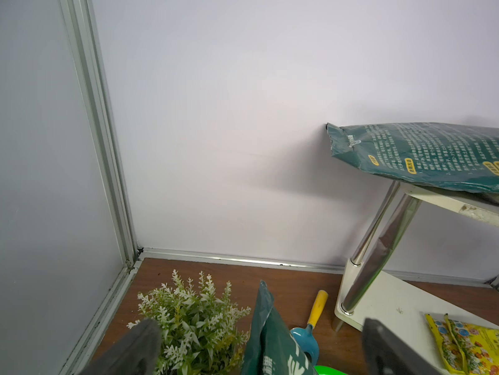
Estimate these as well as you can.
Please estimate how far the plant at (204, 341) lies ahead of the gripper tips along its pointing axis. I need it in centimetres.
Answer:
About 8.8 centimetres, forward only.
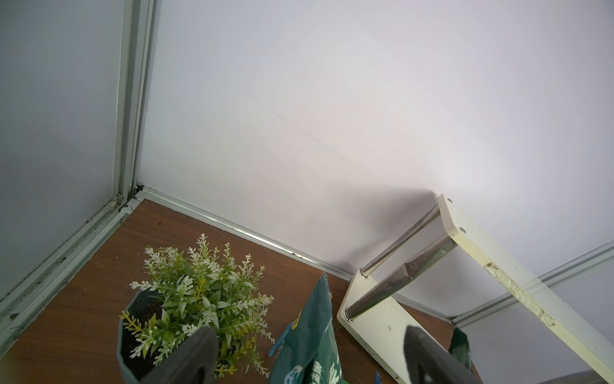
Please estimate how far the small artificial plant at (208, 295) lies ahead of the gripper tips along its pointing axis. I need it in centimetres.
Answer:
About 10.7 centimetres, forward only.
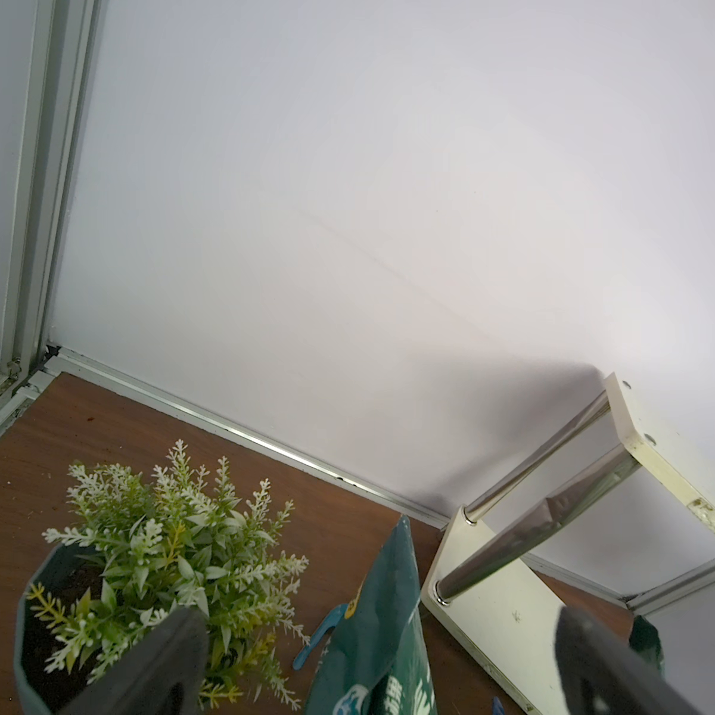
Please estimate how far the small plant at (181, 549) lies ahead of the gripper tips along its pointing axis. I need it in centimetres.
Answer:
About 9.9 centimetres, forward only.
